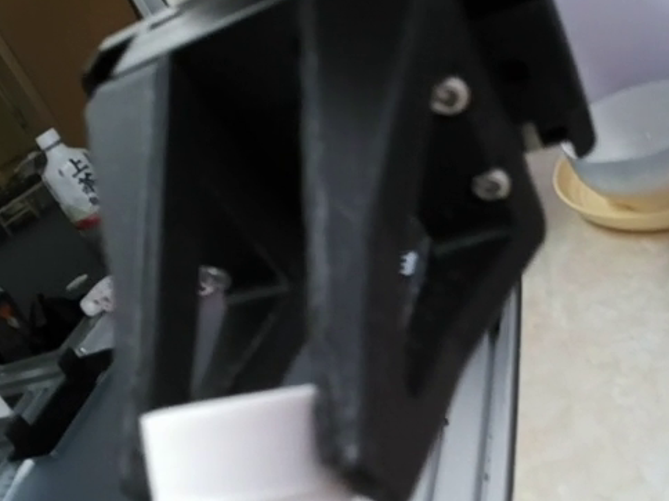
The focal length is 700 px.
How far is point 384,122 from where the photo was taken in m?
0.093

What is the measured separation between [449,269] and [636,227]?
1.375 ft

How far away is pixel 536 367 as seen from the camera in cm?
44.0

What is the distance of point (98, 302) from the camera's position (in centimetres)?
86.7

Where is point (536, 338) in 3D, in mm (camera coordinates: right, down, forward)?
(136, 59, 464)

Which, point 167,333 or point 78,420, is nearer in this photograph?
point 167,333

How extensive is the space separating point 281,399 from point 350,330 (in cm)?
1.2

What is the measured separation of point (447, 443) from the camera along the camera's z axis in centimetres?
41.9

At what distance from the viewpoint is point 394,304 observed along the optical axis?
0.295 feet

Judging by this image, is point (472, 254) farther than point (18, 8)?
No

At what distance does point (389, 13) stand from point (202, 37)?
1.53 inches

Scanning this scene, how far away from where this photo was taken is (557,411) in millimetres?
400

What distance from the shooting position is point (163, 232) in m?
0.109

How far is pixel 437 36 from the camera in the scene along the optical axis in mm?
101

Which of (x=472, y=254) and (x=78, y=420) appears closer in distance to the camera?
(x=472, y=254)

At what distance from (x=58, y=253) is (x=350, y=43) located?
3588 millimetres

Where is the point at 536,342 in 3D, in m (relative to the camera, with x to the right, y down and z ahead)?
(0.135, 0.062, 0.461)
